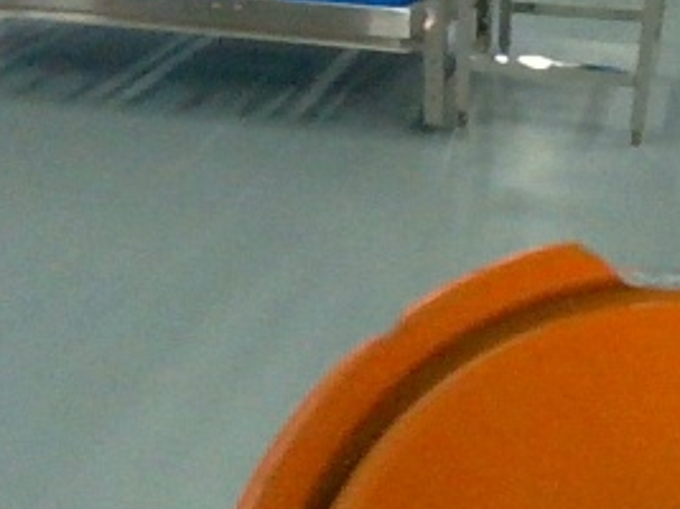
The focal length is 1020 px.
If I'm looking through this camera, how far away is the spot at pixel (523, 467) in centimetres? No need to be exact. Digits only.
8
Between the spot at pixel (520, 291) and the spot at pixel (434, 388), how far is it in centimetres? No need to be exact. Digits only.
1
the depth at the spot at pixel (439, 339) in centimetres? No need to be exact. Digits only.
9
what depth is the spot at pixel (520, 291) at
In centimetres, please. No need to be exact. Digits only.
9
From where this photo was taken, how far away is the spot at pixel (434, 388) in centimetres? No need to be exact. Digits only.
8
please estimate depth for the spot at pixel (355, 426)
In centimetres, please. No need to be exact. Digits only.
8
